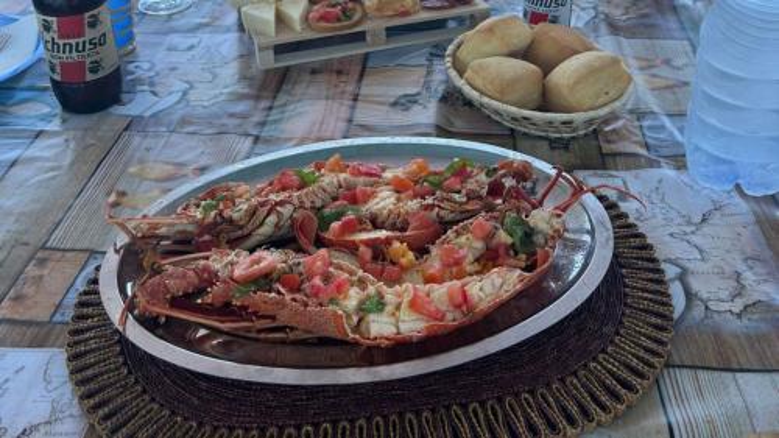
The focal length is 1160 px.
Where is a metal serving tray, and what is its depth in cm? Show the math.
Location: (352, 357)
Edge pixels: (109, 315), (609, 254)
Size in the image = √((609 − 109)² + (315 − 254)²) = 504 px
Real size ≈ 37.6 cm
Depth = focal length × real size / size in the image = 1160 × 37.6 / 504 = 86.5 cm
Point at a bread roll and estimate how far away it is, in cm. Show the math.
Location: (586, 83)
Edge pixels: (544, 95), (627, 69)
Size in the image = √((627 − 544)² + (95 − 69)²) = 87 px
Real size ≈ 8.7 cm
Depth = focal length × real size / size in the image = 1160 × 8.7 / 87 = 116.0 cm
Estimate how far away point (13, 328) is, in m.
0.974
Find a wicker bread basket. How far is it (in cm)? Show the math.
Location: (532, 117)
Edge pixels: (449, 78), (595, 127)
Size in the image = √((595 − 449)² + (127 − 78)²) = 154 px
Real size ≈ 15.5 cm
Depth = focal length × real size / size in the image = 1160 × 15.5 / 154 = 116.8 cm
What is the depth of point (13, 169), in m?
1.187
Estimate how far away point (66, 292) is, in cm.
100.9
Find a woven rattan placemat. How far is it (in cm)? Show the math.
Location: (422, 404)
Edge pixels: (81, 404), (666, 348)
Size in the image = √((666 − 81)² + (404 − 348)²) = 588 px
Real size ≈ 44.5 cm
Depth = focal length × real size / size in the image = 1160 × 44.5 / 588 = 87.8 cm
